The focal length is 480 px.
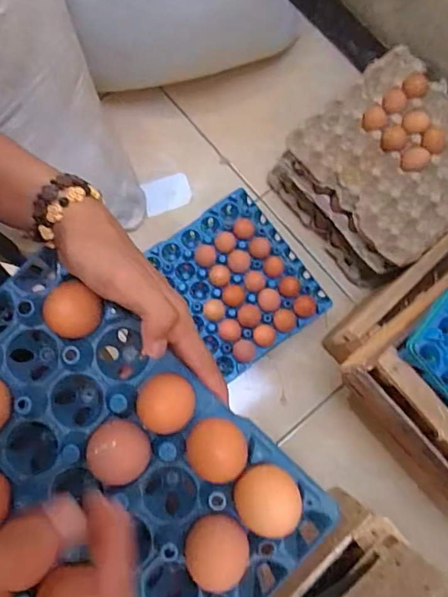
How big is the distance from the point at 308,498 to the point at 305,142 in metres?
0.659

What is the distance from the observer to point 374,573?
0.444 meters

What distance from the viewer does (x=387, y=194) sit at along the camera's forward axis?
0.839 metres

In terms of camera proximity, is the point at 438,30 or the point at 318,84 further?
the point at 318,84

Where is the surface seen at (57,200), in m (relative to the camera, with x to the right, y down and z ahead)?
(-0.105, -0.062, 0.290)

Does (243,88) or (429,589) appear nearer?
(429,589)

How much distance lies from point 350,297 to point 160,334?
0.795 metres

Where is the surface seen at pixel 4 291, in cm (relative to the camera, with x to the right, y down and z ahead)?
(-16.1, -0.5, 33.7)

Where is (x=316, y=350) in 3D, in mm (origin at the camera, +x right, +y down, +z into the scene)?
(185, 106, 992)

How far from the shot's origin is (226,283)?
0.883 meters

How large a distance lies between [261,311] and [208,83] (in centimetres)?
53.7

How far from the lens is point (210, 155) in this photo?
103.5 centimetres

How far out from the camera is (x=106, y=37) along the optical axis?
2.704 ft

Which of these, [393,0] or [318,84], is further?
[318,84]

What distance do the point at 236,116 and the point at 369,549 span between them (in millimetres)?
864

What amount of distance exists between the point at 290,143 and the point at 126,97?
1.369 ft

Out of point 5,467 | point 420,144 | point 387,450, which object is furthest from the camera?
point 387,450

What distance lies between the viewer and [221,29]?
867mm

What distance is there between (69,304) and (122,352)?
0.237ft

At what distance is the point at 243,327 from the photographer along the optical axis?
875 mm

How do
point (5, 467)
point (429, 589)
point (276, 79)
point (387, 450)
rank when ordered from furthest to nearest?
point (276, 79) > point (387, 450) > point (429, 589) > point (5, 467)

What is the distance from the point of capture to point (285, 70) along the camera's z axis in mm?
1063

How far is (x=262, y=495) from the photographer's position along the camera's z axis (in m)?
0.315
